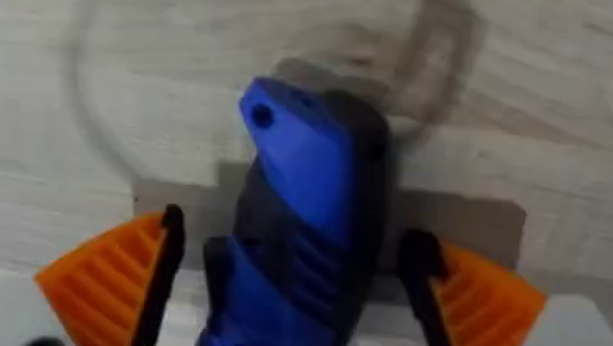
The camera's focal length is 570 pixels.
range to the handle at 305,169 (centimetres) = 15.8
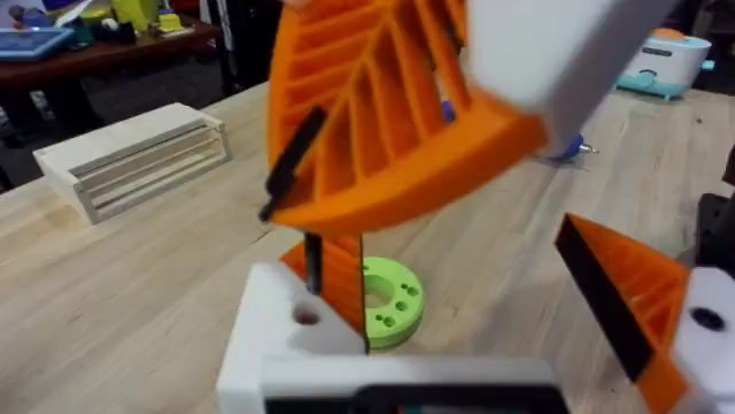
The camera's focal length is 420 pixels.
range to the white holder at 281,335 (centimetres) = 10.0
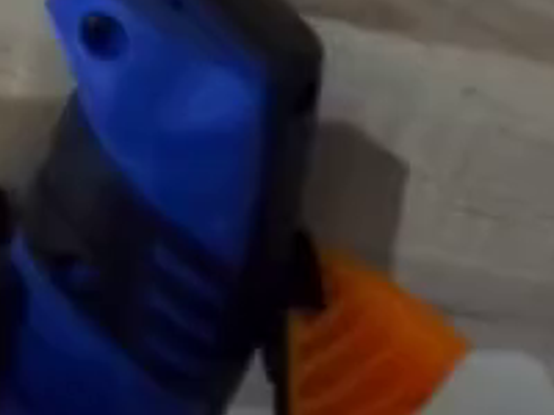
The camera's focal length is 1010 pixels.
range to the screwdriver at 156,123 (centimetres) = 16.3
